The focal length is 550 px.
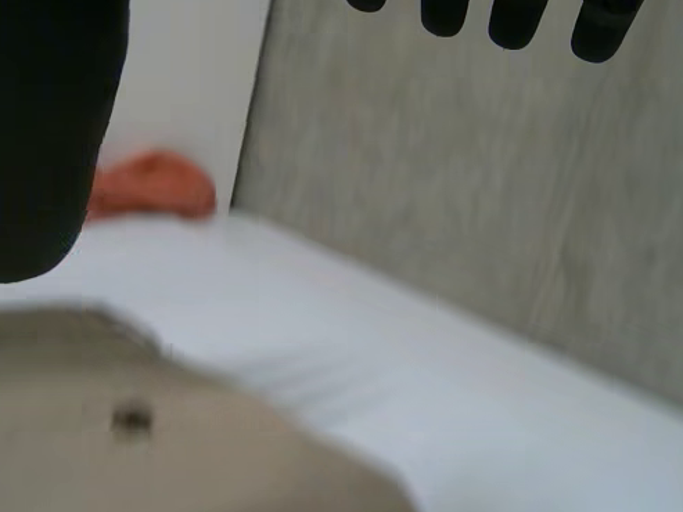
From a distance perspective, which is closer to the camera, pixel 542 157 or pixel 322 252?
pixel 542 157

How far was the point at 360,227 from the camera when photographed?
82.4 cm

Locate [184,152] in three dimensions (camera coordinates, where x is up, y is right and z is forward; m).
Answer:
(0.169, -0.255, 0.884)

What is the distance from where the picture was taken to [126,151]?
0.811m

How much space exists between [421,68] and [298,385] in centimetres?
49.2

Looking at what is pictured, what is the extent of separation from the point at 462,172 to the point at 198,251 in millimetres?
357

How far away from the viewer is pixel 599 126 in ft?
1.969

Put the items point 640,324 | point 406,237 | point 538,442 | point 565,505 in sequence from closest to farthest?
point 565,505 < point 538,442 < point 640,324 < point 406,237

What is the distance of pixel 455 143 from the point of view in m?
0.714

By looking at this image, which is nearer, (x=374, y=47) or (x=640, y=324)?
(x=640, y=324)

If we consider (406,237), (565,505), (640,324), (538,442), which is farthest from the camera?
(406,237)

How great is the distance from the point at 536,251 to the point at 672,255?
0.143 m

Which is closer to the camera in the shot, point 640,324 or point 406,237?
point 640,324

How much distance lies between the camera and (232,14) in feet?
2.876

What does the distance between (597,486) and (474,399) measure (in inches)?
4.60

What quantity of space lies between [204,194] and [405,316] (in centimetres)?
39.3

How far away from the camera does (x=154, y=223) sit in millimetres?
778

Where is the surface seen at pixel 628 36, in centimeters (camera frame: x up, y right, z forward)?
(23.8, 31.0, 57.4)

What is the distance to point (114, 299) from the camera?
513mm

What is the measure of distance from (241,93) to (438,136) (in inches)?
14.88

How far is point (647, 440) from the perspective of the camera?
1.610ft

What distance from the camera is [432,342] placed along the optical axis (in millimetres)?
595

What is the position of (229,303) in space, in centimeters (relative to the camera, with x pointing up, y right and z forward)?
(-4.9, -11.5, 56.4)
